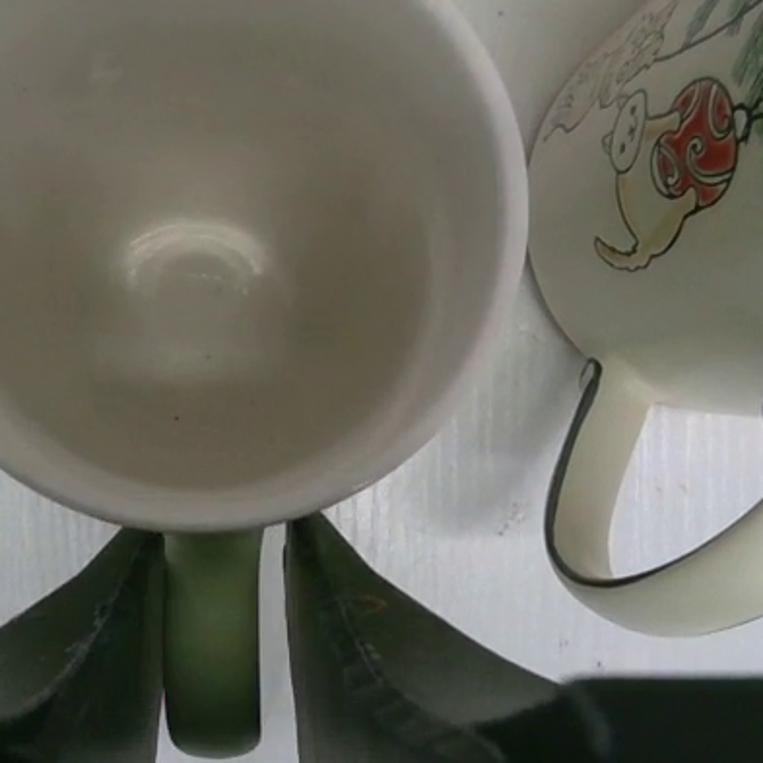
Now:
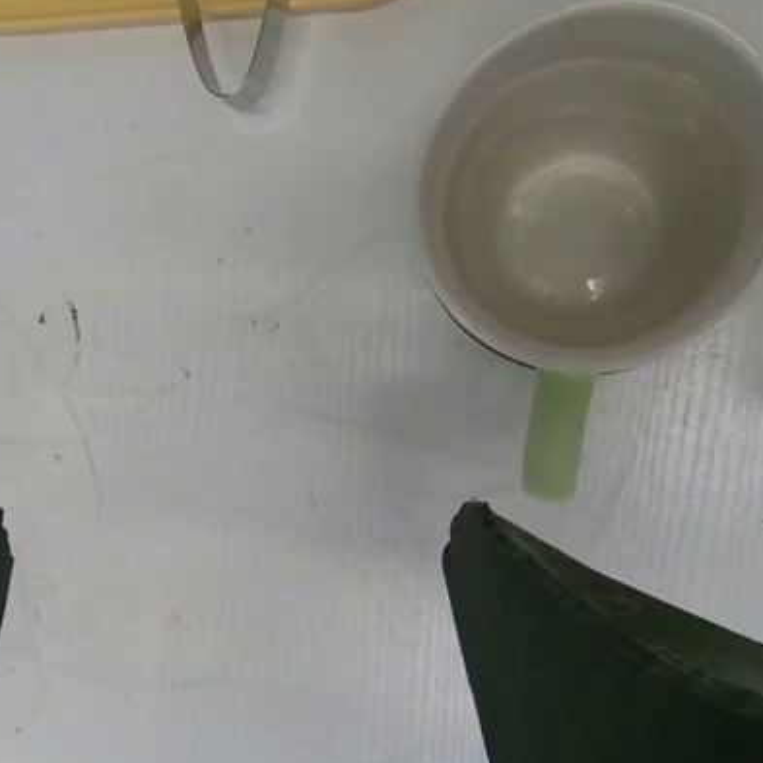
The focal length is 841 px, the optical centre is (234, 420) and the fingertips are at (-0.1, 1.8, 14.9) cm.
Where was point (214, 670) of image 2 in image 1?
out of view
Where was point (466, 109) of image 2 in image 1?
out of view
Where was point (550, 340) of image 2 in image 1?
[175, 477]
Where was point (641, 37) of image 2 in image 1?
[242, 11]
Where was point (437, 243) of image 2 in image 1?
out of view
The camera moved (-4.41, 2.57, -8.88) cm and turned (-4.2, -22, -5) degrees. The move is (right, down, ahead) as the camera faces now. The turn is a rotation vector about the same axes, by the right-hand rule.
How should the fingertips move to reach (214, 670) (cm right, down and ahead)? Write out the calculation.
In image 1: out of view, so can't triangulate
Depth by eye ≈ 35.2 cm
Right of the camera = (x - centre x) · depth / focal length = (214 - 234) · 35.2 / 841 = -0.8 cm
Down from the camera = (y - centre y) · depth / focal length = (670 - 420) · 35.2 / 841 = 10.5 cm
Offset = (right, down, depth) - fingertips = (-0.8, 10.5, 35.2) - (-0.1, 1.8, 14.9) = (-0.7, 8.7, 20.3) cm
Would the fingertips close on that exact spot? no
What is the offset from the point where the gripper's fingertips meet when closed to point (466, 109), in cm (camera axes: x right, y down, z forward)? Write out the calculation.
In image 1: out of view, so can't triangulate
Depth by eye ≈ 19.5 cm
Right of the camera = (x - centre x) · depth / focal length = (466 - 234) · 19.5 / 841 = 5.4 cm
Down from the camera = (y - centre y) · depth / focal length = (109 - 420) · 19.5 / 841 = -7.2 cm
Offset = (right, down, depth) - fingertips = (5.4, -7.2, 19.5) - (-0.1, 1.8, 14.9) = (5.5, -9.0, 4.6) cm
Would the fingertips close on that exact spot? no
